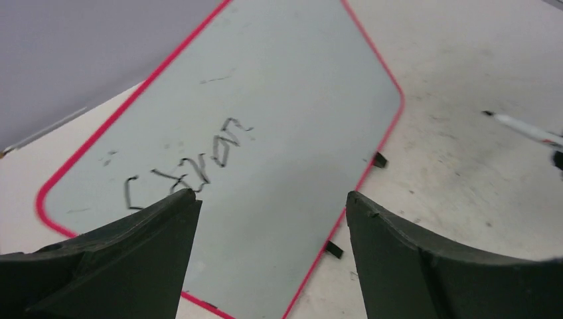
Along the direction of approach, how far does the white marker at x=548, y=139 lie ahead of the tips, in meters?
Approx. 0.070 meters.
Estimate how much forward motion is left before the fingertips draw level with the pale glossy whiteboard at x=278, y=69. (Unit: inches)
Approx. 8.8 inches.
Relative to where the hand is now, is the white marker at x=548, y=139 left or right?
Right.
